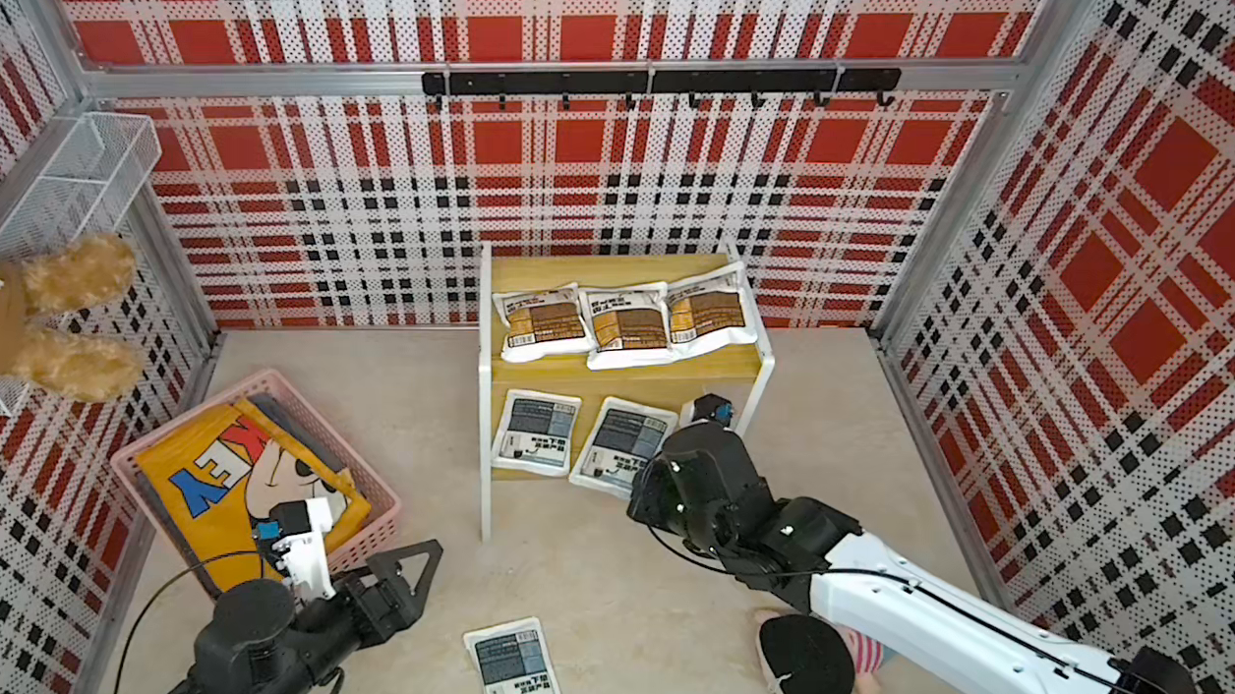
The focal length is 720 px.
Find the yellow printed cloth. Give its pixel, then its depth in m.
(211, 481), 0.953 m
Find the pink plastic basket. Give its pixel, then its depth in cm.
(269, 389), 108.9 cm
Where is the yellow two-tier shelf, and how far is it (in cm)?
(589, 355), 73.0 cm
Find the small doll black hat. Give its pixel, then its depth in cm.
(811, 671), 77.8 cm
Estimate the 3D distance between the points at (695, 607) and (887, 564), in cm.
42.1
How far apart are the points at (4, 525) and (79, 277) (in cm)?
32.4
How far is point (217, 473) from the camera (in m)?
0.96
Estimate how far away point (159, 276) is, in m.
1.13
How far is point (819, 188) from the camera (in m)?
1.08
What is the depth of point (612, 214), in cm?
112.2
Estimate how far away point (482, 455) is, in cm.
81.9
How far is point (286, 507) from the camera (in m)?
0.64
